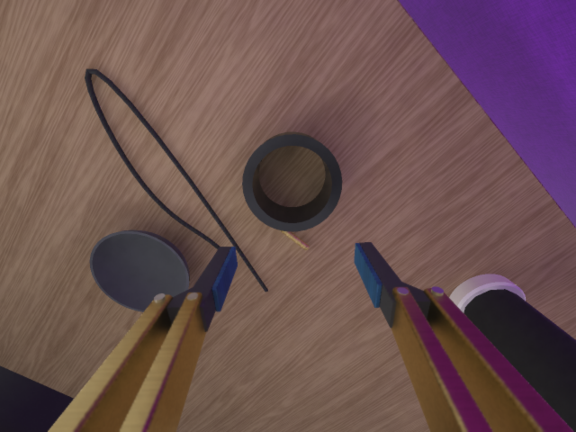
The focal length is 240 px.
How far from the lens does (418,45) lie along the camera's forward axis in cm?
22.3

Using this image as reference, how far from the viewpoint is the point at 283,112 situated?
246 millimetres

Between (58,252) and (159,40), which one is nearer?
(159,40)

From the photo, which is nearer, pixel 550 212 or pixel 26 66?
pixel 26 66

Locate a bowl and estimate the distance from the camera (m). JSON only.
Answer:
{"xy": [138, 268], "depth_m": 0.316}

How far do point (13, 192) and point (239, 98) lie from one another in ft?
0.973

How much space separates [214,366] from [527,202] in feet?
1.629

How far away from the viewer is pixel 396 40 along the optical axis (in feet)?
0.726

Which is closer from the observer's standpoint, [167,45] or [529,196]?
[167,45]

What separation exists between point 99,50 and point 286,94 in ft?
0.603

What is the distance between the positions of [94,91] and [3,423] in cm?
65.6

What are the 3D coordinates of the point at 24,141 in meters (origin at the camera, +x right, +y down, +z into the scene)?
(-0.290, -0.082, 0.260)

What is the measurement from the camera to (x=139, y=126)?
0.253 metres

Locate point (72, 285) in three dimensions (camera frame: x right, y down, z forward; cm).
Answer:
(-30.4, 9.8, 33.3)

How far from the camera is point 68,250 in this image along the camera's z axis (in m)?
0.312

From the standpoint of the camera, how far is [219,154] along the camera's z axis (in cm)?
26.3

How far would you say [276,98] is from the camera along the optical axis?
0.241 meters

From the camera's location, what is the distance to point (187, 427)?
17.97 inches
